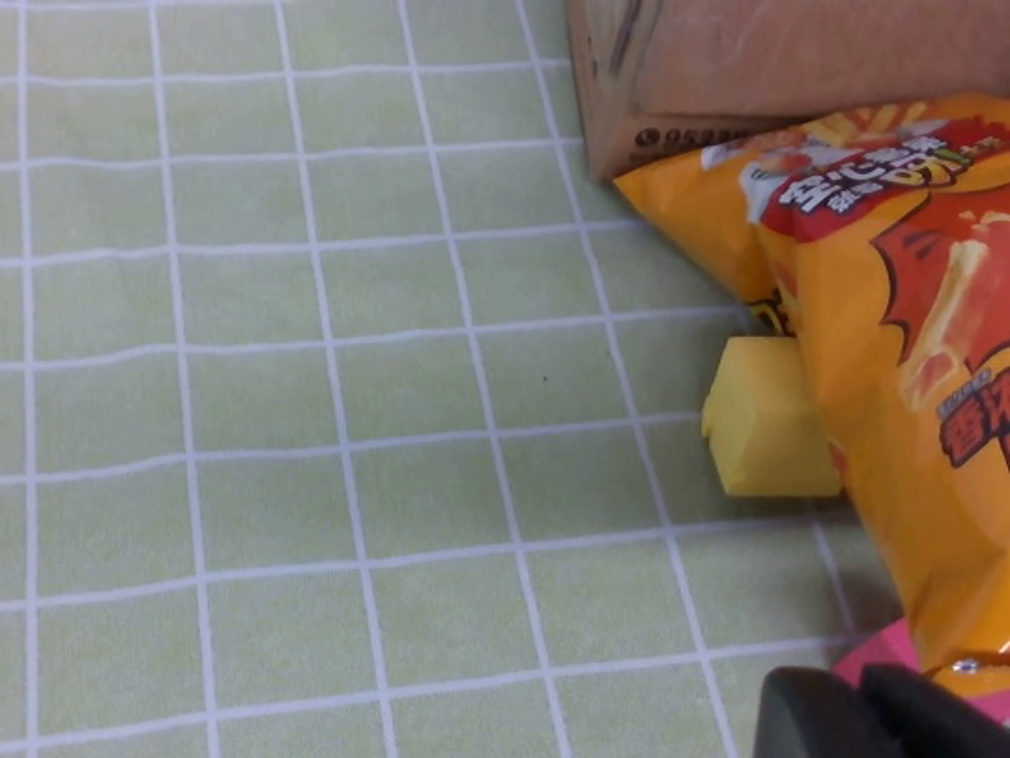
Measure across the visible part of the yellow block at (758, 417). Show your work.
Physical size ≈ 5.3 cm
Endpoints: (732, 337), (785, 497)
Size in pixels = √((785 − 732)² + (497 − 337)²) = 169 px
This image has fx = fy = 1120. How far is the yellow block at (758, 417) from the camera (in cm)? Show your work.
Distance from the camera = focal length × physical size / size in pixels = 1120 × 5.3 / 169 = 35.1 cm
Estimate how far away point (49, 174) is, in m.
0.406
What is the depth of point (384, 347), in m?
0.383
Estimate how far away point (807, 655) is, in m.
0.344
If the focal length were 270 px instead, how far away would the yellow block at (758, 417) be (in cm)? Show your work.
Distance from the camera = focal length × physical size / size in pixels = 270 × 5.3 / 169 = 8.5 cm
